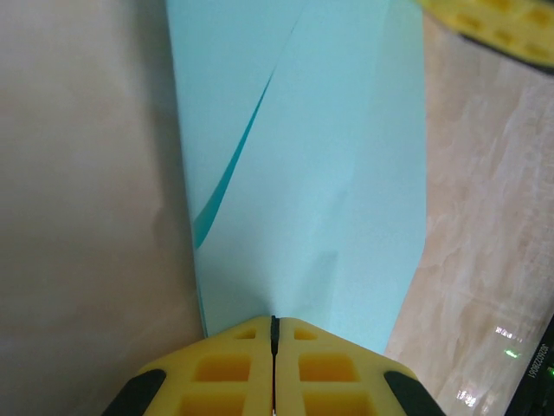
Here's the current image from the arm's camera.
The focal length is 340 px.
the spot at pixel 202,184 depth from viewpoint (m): 0.072
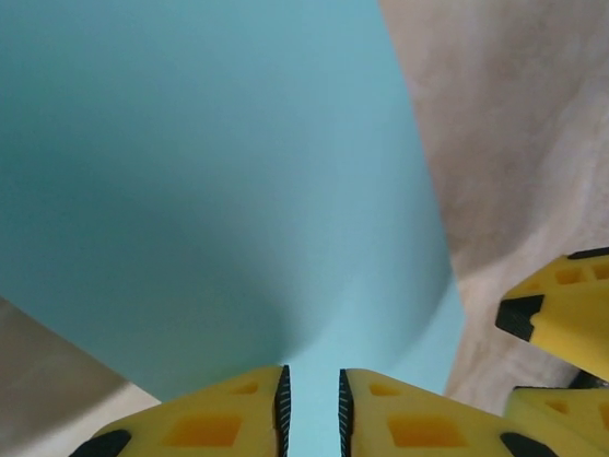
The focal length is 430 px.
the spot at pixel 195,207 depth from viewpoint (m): 0.092
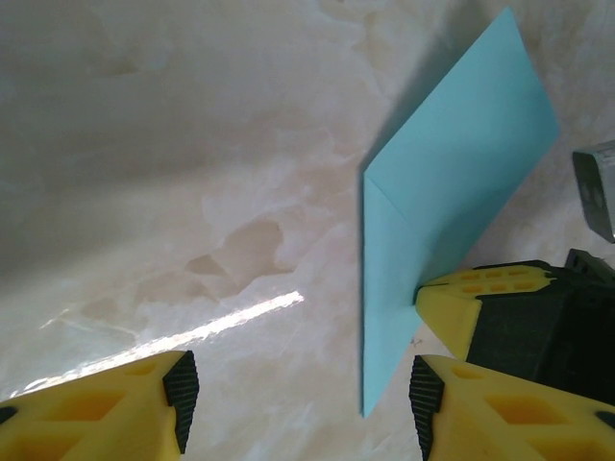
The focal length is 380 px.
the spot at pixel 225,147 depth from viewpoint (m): 0.136
